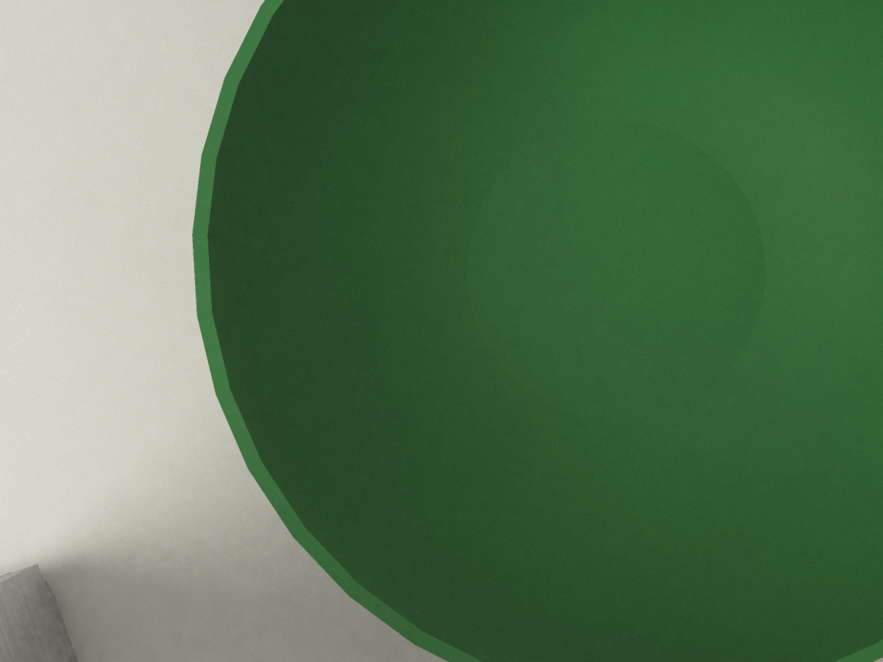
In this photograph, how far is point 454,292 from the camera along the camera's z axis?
1.044ft

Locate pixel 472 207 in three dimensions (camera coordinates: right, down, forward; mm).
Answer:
(7, -30, 319)

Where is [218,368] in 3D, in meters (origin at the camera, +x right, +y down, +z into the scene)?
(-0.043, 0.007, 0.255)

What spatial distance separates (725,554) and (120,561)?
14.5 centimetres

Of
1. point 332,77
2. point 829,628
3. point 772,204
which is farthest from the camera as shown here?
point 772,204

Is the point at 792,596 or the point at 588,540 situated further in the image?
the point at 588,540

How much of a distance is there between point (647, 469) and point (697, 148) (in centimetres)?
7.9

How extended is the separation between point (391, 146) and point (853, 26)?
10.8 centimetres

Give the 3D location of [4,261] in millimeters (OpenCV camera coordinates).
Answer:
(-108, -17, 324)

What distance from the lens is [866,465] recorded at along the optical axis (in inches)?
11.66

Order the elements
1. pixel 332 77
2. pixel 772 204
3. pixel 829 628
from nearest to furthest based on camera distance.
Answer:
pixel 829 628, pixel 332 77, pixel 772 204

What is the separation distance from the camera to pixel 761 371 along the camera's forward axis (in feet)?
1.038

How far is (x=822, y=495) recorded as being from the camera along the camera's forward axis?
29.8cm

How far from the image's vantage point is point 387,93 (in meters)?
0.303

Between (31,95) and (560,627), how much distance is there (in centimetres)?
18.1

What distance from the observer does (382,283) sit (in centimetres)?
31.1

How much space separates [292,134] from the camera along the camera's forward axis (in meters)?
0.286

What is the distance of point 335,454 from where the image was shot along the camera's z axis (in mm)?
286

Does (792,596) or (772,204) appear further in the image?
(772,204)

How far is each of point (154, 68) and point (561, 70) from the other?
0.328 ft

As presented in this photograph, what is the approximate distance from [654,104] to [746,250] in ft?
0.137

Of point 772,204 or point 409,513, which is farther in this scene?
point 772,204

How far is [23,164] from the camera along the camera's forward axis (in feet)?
1.066
